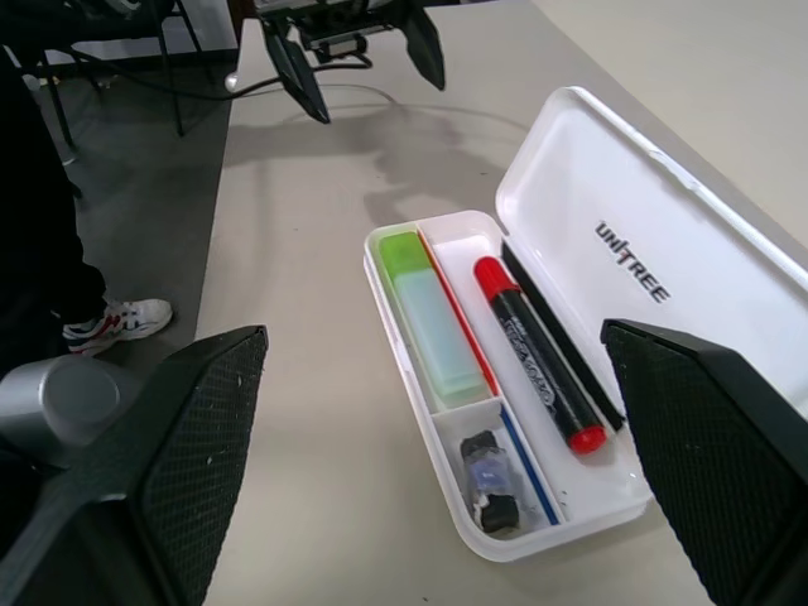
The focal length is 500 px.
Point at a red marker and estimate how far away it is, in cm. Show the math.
Pixel: (571, 410)
Endpoints: (521, 364), (552, 346)
Apparent span = sqrt((552 - 521)**2 + (364 - 346)**2) = 36 px
Actual span ~ 1.7 cm
Depth = focal length * actual span / apparent span = 500 * 1.7 / 36 = 23.6 cm
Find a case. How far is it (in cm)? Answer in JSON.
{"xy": [615, 234], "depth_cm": 22.8}
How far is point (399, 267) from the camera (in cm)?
29.5
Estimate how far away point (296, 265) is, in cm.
31.3
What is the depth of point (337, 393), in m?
0.246
